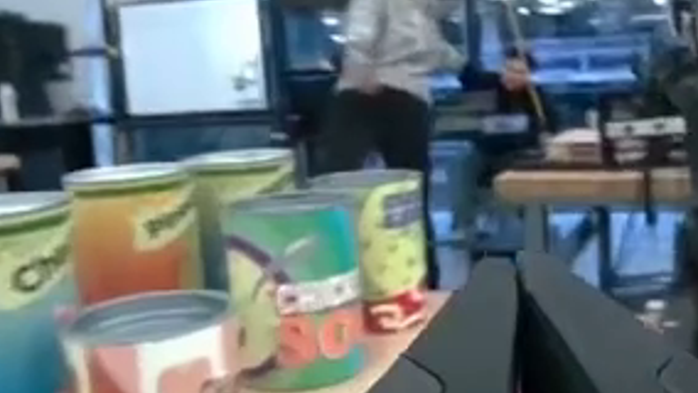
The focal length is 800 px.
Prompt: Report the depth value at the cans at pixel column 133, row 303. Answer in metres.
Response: 0.3 meters

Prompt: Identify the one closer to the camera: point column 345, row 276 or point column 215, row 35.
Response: point column 345, row 276

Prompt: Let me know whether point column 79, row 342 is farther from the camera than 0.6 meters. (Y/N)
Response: N

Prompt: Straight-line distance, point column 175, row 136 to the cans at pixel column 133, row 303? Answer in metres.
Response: 5.2 meters

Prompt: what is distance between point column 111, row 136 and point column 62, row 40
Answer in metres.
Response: 0.7 meters

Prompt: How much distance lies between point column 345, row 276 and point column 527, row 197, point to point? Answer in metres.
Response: 1.7 meters

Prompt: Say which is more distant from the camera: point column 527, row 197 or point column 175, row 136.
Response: point column 175, row 136

